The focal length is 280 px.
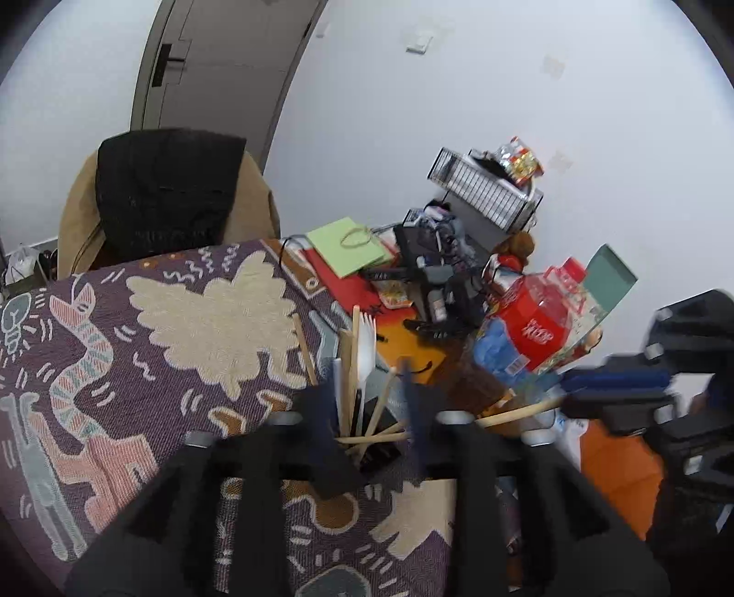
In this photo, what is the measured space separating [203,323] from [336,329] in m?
0.20

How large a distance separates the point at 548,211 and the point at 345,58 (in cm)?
107.7

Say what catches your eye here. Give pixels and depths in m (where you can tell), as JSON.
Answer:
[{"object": "wooden chopstick", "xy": [518, 413]}, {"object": "white plastic fork", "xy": [365, 348]}, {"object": "wire basket", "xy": [486, 188]}, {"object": "dark utensil holder", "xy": [381, 454], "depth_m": 0.209}, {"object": "dark cover", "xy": [165, 193], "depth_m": 0.384}, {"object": "red-capped plastic jar", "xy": [542, 316], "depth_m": 0.253}]

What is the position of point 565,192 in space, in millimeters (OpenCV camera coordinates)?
(505, -258, 552)

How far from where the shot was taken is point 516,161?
554mm

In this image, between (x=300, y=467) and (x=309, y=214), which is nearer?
(x=300, y=467)

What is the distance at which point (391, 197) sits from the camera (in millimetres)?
965

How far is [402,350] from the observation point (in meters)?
0.47

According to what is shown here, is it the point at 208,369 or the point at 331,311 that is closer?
the point at 208,369

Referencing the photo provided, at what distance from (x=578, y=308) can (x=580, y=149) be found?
1.762 ft

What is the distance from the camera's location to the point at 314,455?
2.55 inches

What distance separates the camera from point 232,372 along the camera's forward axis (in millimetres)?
316

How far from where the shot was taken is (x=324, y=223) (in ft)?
4.18

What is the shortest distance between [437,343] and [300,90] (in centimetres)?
147.1

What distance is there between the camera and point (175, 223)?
41.0 centimetres

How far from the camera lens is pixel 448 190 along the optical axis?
638 mm

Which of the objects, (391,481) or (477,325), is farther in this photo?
(477,325)

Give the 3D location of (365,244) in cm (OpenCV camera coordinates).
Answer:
(-0.2, -10.8, 60.2)
